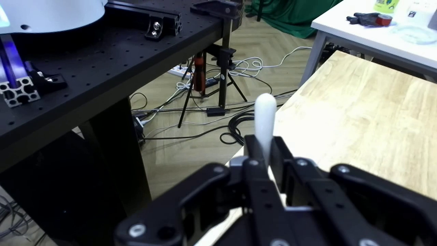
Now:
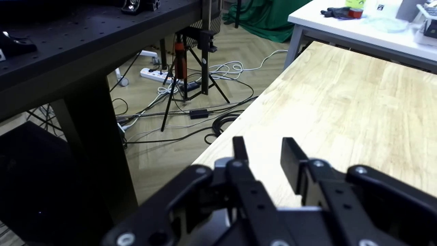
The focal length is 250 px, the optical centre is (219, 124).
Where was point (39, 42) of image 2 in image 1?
[69, 76]
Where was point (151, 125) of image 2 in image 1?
[169, 121]
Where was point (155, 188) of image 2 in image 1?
[170, 184]
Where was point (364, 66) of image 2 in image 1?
[388, 82]
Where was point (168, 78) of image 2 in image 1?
[187, 73]
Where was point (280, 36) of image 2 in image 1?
[303, 31]
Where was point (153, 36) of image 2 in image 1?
[173, 61]
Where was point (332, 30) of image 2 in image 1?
[357, 39]
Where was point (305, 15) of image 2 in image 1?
[329, 21]
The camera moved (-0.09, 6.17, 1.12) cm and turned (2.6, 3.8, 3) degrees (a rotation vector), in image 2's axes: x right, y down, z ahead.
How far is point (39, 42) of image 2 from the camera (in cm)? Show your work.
Match in image 1: (69, 76)
Lens distortion: small
Corrected for the turn = (69, 76) rotated by (-2.6, -3.8, -3) degrees = (45, 94)
Parallax in y = 94 - 42 = 52 px
Pixels from centre = 94 - 124 = -30 px
Depth = (focal length * move down - pixels from centre * move ahead) / parallax = (250 * 6.17 - (-30) * 1.12) / 52 = (1542.5 - (-33.6)) / 52 = 1576.1 / 52 = 30.3 cm
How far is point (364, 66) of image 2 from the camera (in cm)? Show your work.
Match in image 1: (388, 82)
Lens distortion: small
Corrected for the turn = (388, 82) rotated by (-2.6, -3.8, -3) degrees = (362, 87)
Parallax in y = 87 - 66 = 21 px
Pixels from centre = 87 - 124 = -37 px
Depth = (focal length * move down - pixels from centre * move ahead) / parallax = (250 * 6.17 - (-37) * 1.12) / 21 = (1542.5 - (-41.44)) / 21 = 1583.94 / 21 = 75.4 cm
